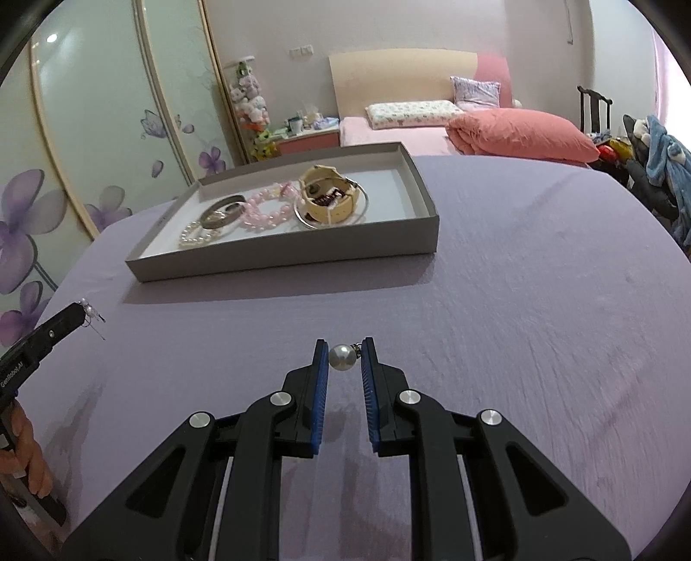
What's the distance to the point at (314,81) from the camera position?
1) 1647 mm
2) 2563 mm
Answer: 1)
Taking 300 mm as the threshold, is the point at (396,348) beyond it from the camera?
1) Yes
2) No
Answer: 2)
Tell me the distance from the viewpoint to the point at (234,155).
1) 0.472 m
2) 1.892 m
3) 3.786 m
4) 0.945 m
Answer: 2)
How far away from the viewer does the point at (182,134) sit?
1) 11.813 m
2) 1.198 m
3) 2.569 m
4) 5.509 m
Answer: 2)
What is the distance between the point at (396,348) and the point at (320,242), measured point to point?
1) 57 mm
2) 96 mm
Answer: 2)
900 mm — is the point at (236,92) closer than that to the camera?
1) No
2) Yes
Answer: 1)
